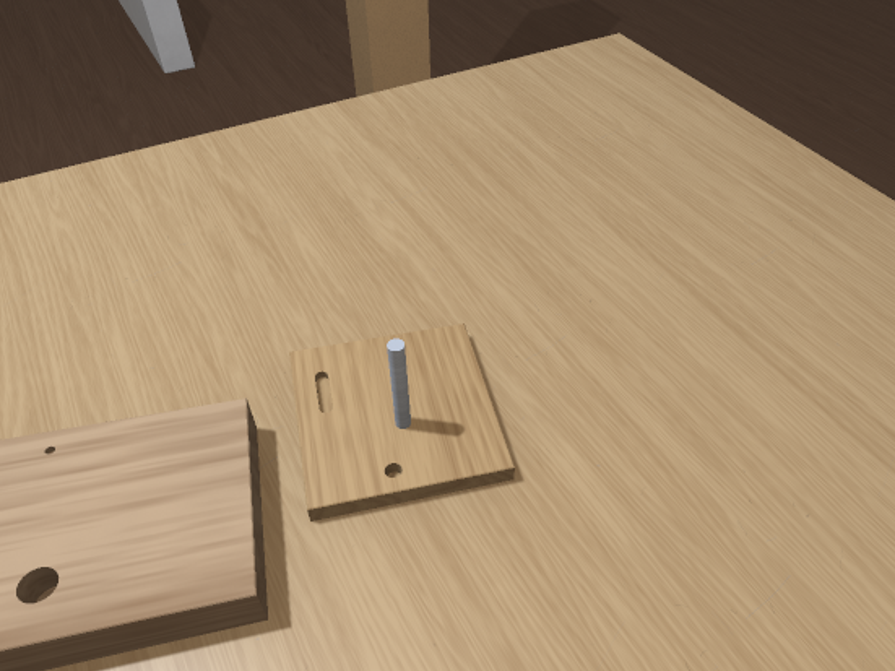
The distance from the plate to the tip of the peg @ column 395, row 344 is 2.1 inches.
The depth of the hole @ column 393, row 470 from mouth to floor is 0.3 inches.
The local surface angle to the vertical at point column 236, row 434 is 90 degrees.
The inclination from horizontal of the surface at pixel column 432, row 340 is 0 degrees.
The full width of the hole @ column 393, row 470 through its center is 0.3 inches.
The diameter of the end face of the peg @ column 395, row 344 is 0.3 inches.
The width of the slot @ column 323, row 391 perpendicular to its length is 0.3 inches.
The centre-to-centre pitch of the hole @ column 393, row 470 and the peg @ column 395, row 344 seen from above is 1.1 inches.
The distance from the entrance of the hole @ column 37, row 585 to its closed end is 0.6 inches.
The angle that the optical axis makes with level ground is 44 degrees.
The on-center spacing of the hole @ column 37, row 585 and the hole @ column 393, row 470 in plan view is 5.7 inches.
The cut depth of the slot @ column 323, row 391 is 0.2 inches.
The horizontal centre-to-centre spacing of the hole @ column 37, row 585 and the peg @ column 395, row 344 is 6.3 inches.
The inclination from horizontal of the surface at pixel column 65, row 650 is 90 degrees.
